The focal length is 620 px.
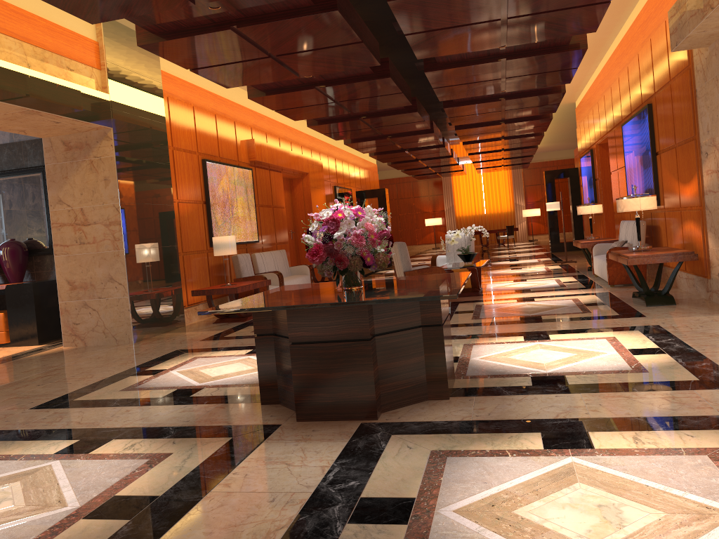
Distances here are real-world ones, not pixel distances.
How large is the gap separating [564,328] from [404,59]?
6.58 m

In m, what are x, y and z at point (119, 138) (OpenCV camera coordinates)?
(-3.07, -1.36, 7.96)

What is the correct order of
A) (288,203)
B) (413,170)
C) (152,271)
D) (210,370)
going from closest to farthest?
(210,370) < (152,271) < (288,203) < (413,170)

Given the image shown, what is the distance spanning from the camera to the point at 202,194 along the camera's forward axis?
400 inches

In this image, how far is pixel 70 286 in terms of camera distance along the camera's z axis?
8.06m

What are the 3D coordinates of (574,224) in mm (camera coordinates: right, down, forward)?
(6465, -615, 18751)

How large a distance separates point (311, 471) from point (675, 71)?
6.88 meters

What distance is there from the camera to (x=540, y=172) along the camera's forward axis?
30.0 metres

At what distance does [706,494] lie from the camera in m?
2.42

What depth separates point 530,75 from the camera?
31.0 ft

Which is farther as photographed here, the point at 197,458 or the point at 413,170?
the point at 413,170

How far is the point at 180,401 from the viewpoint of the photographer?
466cm

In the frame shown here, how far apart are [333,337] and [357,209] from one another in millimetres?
943

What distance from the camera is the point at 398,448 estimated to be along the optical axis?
3.25 metres

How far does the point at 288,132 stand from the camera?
14.8 metres

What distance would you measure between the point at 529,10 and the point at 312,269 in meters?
8.45

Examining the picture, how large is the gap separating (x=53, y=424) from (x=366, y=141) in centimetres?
1130

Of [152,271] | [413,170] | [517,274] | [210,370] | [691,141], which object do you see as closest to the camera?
[210,370]

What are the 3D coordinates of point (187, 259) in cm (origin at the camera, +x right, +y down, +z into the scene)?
(-263, 22, 949)

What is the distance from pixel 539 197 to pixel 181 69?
23.2 meters

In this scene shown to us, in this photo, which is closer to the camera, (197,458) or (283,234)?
(197,458)

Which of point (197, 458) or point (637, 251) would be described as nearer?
point (197, 458)

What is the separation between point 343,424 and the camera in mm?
3744
